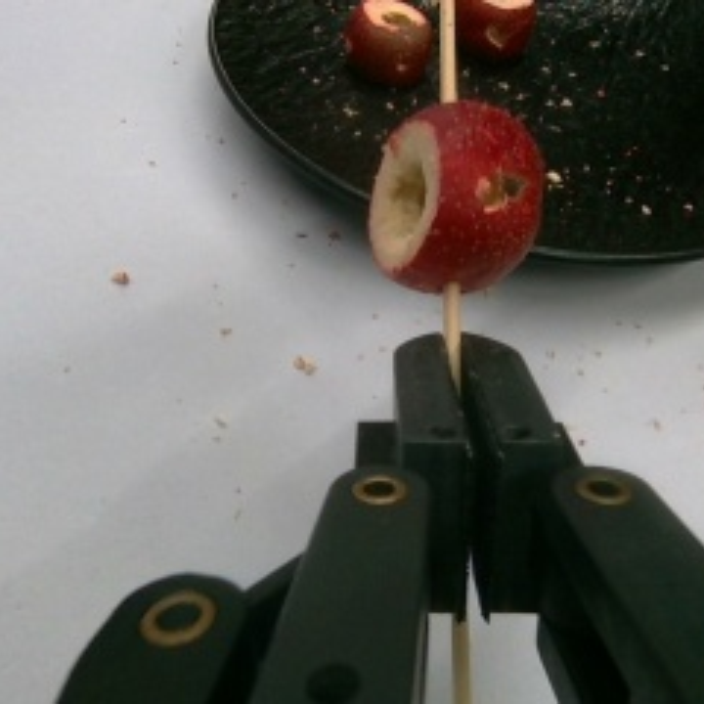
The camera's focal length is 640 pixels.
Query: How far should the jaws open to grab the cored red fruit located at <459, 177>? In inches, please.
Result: 1.0 inches
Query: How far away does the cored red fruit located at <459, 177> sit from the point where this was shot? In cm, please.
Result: 8.4 centimeters
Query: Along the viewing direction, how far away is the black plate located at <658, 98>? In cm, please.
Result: 23.3 centimeters
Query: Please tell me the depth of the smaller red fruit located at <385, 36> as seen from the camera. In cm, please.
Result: 20.6 centimeters
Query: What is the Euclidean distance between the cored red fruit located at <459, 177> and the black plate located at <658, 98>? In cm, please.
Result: 18.9 centimeters
